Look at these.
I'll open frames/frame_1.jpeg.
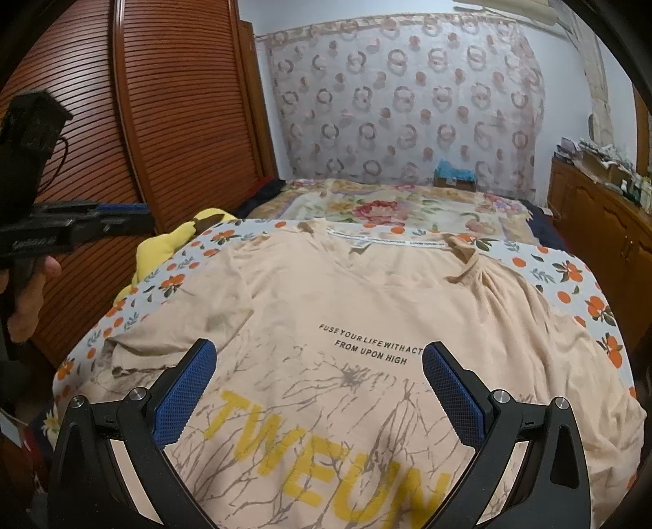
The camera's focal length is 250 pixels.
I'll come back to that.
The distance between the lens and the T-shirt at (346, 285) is 26.6 cm.
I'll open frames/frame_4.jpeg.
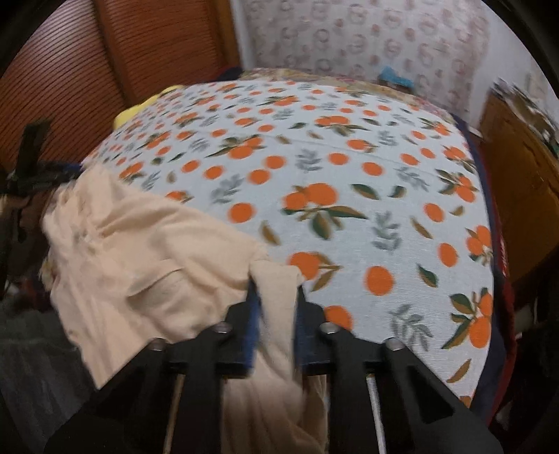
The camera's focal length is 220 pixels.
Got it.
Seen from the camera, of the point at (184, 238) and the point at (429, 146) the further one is the point at (429, 146).
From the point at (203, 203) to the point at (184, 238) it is 5.4 cm.
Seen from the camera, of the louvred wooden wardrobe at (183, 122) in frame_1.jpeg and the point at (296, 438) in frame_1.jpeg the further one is the louvred wooden wardrobe at (183, 122) in frame_1.jpeg.
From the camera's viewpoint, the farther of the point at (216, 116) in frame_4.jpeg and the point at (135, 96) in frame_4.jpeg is the point at (135, 96) in frame_4.jpeg.
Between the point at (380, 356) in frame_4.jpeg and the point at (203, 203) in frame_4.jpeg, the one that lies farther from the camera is the point at (203, 203) in frame_4.jpeg.
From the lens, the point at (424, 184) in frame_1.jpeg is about 185.6 cm away.
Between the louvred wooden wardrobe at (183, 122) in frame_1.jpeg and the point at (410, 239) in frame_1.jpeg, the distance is 99.1 cm.
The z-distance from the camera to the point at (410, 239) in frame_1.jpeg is 32.1 cm.
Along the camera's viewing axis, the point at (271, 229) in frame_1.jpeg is 41.6 cm out.
